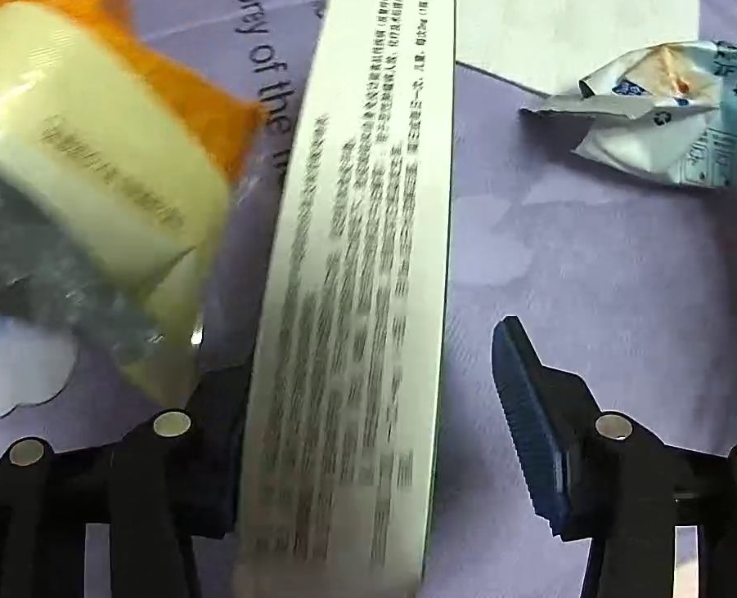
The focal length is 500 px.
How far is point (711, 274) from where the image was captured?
0.161 metres

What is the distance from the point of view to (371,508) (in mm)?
75

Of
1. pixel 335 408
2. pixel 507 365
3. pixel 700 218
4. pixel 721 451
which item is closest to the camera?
pixel 335 408

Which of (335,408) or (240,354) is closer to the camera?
(335,408)

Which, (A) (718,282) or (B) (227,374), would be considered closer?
(B) (227,374)

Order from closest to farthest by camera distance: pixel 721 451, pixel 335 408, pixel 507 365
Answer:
pixel 335 408 < pixel 507 365 < pixel 721 451

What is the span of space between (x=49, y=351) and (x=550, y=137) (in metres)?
0.204

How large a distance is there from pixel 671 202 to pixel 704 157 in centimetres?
2.3

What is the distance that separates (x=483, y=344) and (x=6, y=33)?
15.3cm

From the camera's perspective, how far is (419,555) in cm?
7.2

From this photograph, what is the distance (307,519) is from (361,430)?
17 mm

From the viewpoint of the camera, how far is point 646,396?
151 mm

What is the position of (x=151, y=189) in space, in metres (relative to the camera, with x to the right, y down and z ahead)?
(-0.048, -0.023, 0.102)

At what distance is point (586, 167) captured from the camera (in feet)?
0.566

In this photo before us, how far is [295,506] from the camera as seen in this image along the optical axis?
0.248ft

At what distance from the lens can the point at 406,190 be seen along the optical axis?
92 mm

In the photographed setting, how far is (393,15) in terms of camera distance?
0.105 meters

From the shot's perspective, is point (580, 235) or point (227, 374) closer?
point (227, 374)

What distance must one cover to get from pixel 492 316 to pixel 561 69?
0.111 meters

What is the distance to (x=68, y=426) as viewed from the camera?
15.0 centimetres

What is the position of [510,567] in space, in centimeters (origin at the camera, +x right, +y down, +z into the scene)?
(4.3, 8.7, 13.8)

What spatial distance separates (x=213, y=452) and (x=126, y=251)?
0.050 metres

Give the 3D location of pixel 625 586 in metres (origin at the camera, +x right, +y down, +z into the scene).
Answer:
(0.030, 0.037, 0.049)
